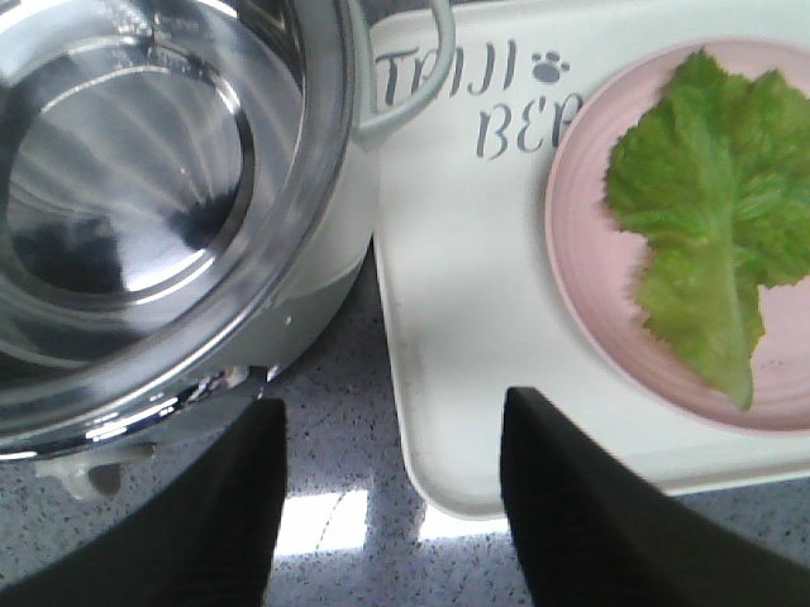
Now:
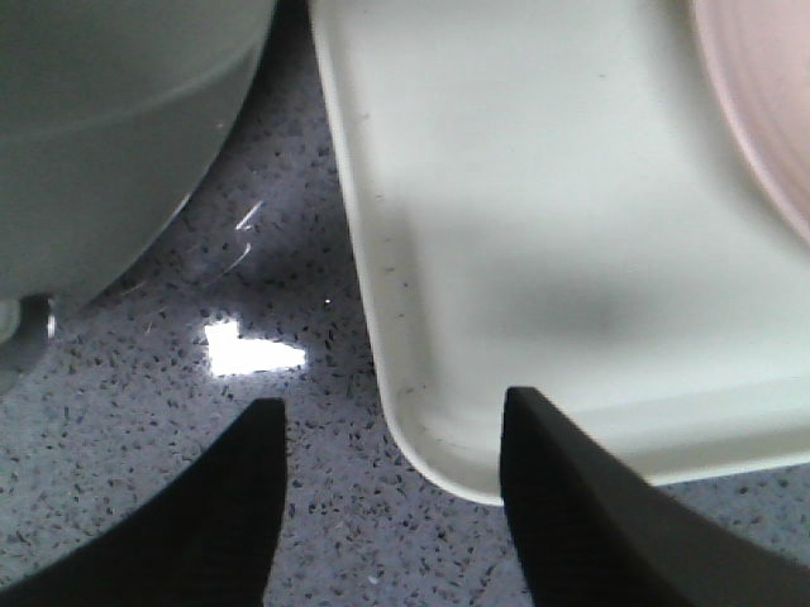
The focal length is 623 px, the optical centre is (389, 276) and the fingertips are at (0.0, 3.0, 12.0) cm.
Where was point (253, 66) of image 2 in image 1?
[346, 278]
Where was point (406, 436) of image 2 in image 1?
[417, 479]
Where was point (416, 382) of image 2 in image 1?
[422, 450]
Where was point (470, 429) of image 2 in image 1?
[453, 479]
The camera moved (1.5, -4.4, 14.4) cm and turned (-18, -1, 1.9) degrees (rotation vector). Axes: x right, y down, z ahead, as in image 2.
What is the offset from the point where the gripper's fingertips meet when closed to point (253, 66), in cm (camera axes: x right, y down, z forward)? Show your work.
Same point in image 1: (346, 278)
Lens distortion: small
Corrected for the turn = (346, 278) rotated by (18, 1, -1.9) degrees = (352, 77)
Parallax in x = 352 - 253 = 99 px
Pixels from centre = 352 - 389 = -37 px
Depth = (focal length · move right - pixels from centre · move ahead) / parallax = (623 · 1.5 - (-37) · 14.4) / 99 = (934.5 - (-532.8)) / 99 = 1467.3 / 99 = 14.8 cm
Right of the camera = (x - centre x) · depth / focal length = (253 - 389) · 14.8 / 623 = -3.2 cm
Down from the camera = (y - centre y) · depth / focal length = (66 - 276) · 14.8 / 623 = -5.0 cm
Offset = (right, down, depth) - fingertips = (-3.2, -5.0, 14.8) - (0.0, 3.0, 12.0) = (-3.2, -8.0, 2.8) cm
Between the fingers? no
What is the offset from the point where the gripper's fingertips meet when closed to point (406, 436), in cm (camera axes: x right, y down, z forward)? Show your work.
Same point in image 1: (417, 479)
Lens distortion: small
Corrected for the turn = (417, 479) rotated by (18, 1, -1.9) degrees = (430, 275)
Parallax in y = 275 - 436 = -161 px
Pixels from centre = 275 - 276 = -1 px
Depth = (focal length · move down - pixels from centre · move ahead) / parallax = (623 · (-4.4) - (-1) · 14.4) / (-161) = (-2741.2 - (-14.4)) / (-161) = -2726.8 / (-161) = 16.9 cm
Right of the camera = (x - centre x) · depth / focal length = (406 - 389) · 16.9 / 623 = 0.5 cm
Down from the camera = (y - centre y) · depth / focal length = (436 - 276) · 16.9 / 623 = 4.3 cm
Offset = (right, down, depth) - fingertips = (0.5, 4.3, 16.9) - (0.0, 3.0, 12.0) = (0.5, 1.3, 4.9) cm
Between the fingers? no
